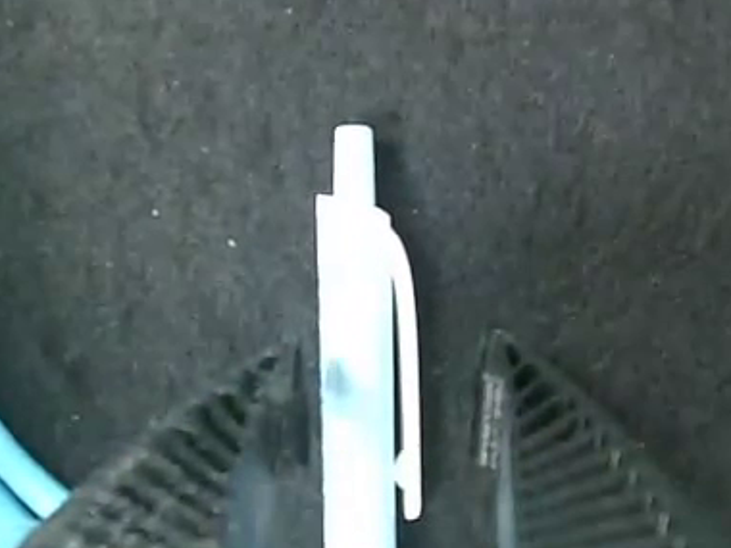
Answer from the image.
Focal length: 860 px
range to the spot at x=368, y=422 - 131 millimeters
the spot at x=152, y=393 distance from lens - 142 millimeters
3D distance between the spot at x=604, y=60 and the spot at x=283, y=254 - 57 millimeters
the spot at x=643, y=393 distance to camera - 132 millimeters
